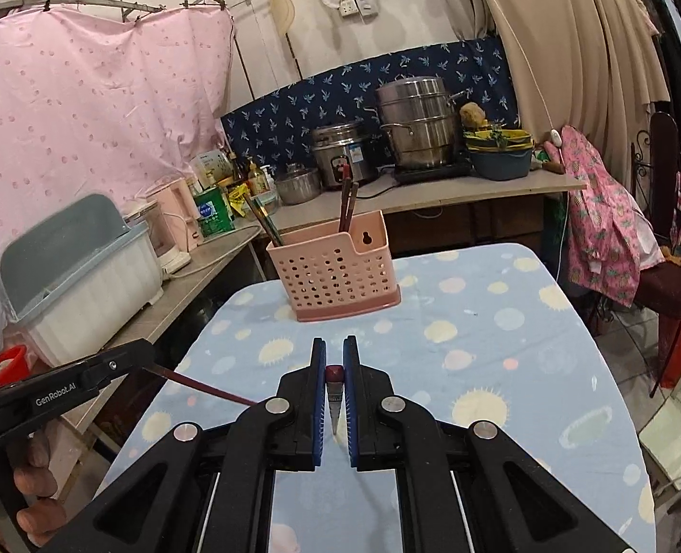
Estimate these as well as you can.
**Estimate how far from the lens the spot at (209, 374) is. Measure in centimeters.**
44.6

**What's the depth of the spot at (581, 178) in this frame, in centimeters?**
72.6

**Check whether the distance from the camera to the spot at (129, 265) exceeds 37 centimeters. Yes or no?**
Yes.

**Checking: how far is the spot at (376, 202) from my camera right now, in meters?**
0.902

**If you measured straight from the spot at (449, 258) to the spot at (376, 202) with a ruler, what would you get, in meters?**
0.410

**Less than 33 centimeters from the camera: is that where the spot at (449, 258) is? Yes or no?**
No.

